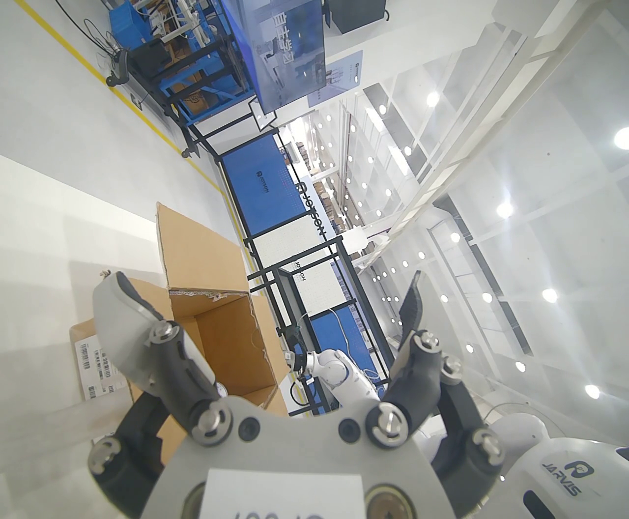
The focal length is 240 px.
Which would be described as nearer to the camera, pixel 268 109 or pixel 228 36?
pixel 228 36

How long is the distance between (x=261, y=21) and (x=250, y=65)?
35.6 centimetres

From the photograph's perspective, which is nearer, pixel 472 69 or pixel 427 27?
pixel 427 27

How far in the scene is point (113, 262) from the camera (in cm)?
41.9

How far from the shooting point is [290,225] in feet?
11.387

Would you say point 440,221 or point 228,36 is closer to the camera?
point 228,36

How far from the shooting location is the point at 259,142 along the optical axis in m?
3.731

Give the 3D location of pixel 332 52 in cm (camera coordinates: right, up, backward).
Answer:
(41.8, 276.1, -293.4)

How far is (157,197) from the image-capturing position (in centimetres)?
180.0

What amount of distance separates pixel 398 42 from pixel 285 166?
7.463 feet

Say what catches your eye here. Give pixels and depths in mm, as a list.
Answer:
- box [221,314]: 589 mm

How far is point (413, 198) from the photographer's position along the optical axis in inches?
198.06

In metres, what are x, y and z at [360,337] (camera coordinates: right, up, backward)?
(0.783, -0.952, -3.033)

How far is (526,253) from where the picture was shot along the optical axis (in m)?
4.089

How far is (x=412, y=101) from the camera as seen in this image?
13.773 ft

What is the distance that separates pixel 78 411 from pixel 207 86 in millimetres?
3459

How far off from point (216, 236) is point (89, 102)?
1816mm

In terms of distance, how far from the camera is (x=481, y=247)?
4.562m
